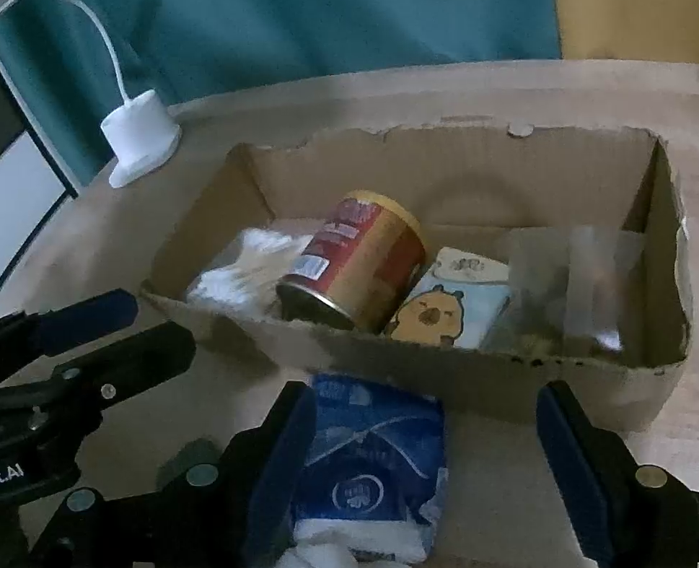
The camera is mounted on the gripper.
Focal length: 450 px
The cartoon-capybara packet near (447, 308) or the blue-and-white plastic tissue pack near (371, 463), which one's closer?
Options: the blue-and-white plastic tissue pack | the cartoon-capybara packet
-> the blue-and-white plastic tissue pack
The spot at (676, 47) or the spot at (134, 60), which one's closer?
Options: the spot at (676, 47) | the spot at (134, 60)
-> the spot at (676, 47)
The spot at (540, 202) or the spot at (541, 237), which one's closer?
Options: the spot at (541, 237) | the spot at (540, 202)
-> the spot at (541, 237)
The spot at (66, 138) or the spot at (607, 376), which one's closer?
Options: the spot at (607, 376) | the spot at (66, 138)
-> the spot at (607, 376)
